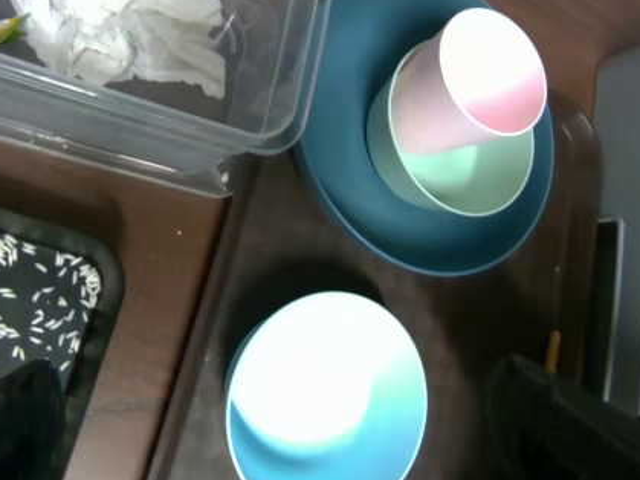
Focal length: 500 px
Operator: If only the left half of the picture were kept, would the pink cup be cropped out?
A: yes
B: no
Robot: A
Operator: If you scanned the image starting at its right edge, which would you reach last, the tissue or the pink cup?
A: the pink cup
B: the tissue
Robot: B
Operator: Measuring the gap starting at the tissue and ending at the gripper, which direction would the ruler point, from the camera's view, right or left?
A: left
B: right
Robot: B
